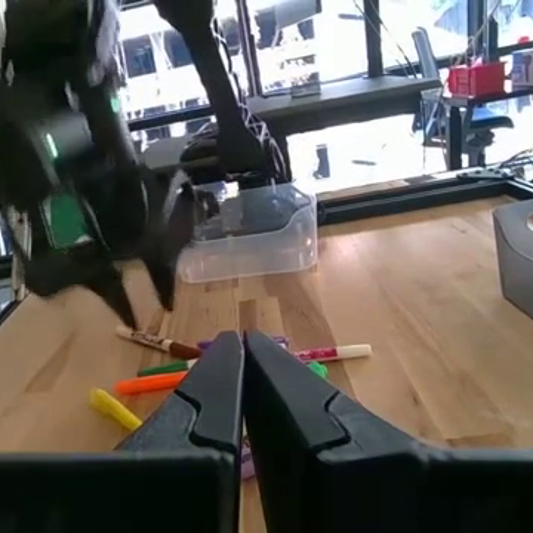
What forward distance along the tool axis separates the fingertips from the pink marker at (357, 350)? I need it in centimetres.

26.6 centimetres

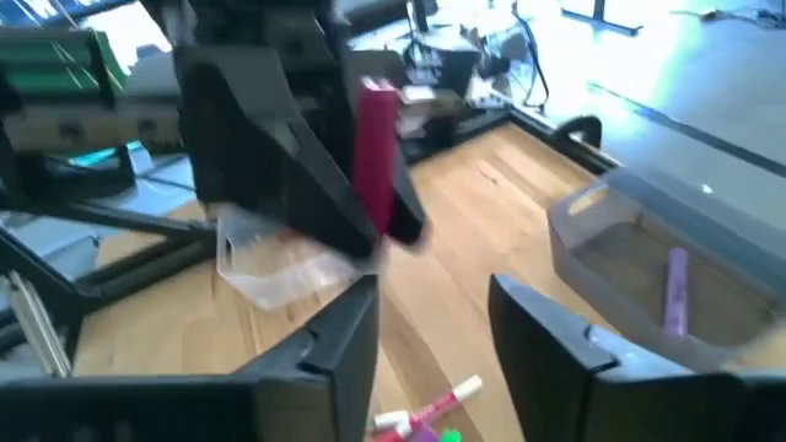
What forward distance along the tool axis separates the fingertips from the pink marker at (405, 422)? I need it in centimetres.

17.8 centimetres

